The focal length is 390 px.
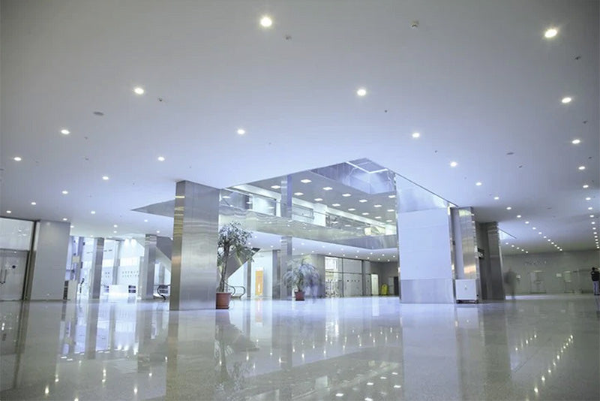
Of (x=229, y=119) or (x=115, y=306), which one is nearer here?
(x=229, y=119)

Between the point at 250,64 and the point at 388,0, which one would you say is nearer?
the point at 388,0

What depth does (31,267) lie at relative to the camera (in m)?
23.1

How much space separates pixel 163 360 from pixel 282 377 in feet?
4.55

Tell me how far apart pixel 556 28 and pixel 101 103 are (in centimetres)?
870

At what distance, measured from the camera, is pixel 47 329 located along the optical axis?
682 centimetres

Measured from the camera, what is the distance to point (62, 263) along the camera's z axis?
23844 mm

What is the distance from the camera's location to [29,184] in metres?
15.5

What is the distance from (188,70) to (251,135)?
3.28m

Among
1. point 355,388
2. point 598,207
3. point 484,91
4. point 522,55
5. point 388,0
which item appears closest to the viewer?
point 355,388

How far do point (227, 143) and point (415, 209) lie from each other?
12.0 m

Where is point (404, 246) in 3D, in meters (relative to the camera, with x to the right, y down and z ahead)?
(5.29, 2.33, 19.88)

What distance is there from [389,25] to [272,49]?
1.94m

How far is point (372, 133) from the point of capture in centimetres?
1024

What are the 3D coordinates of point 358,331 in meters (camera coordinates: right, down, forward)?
(0.91, 2.05, 6.15)

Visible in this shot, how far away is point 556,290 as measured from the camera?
1673 inches

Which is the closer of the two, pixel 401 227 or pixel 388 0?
pixel 388 0

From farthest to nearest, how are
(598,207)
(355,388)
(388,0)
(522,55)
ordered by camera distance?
(598,207)
(522,55)
(388,0)
(355,388)

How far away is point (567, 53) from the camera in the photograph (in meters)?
6.81

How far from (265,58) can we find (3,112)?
254 inches

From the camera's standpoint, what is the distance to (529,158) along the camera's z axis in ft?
40.3

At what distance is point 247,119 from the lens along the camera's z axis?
372 inches

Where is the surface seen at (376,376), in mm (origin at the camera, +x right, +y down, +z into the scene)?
(586, 1341, 2996)
